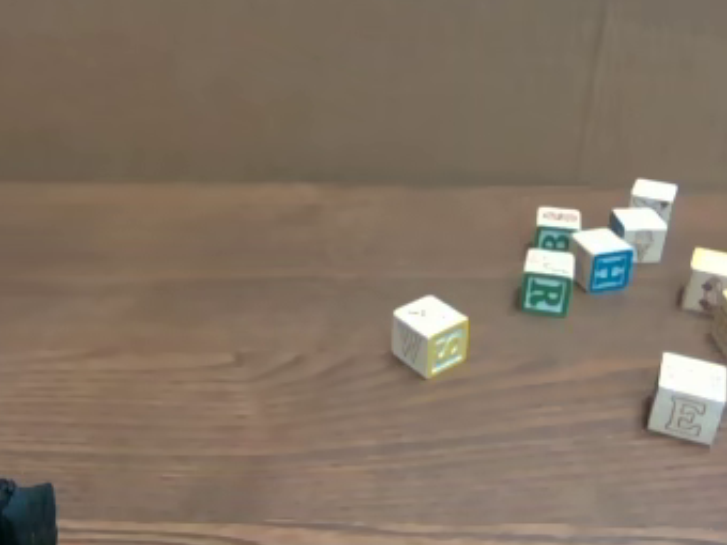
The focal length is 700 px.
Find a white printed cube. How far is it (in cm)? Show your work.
Position in the image: (426, 323)
Edge pixels: (394, 353), (465, 318)
Span in pixels = sqrt((465 - 394)^2 + (353 - 318)^2) = 79 px
Actual span ≈ 4.6 cm
Depth = focal length * actual span / span in pixels = 700 * 4.6 / 79 = 40.8 cm
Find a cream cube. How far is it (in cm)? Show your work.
Position in the image: (717, 266)
Edge pixels: (707, 312), (720, 253)
Span in pixels = sqrt((720 - 707)^2 + (312 - 253)^2) = 60 px
Actual span ≈ 3.8 cm
Depth = focal length * actual span / span in pixels = 700 * 3.8 / 60 = 44.3 cm
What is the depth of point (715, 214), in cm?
56.7
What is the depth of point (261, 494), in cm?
31.5
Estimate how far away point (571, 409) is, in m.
0.36
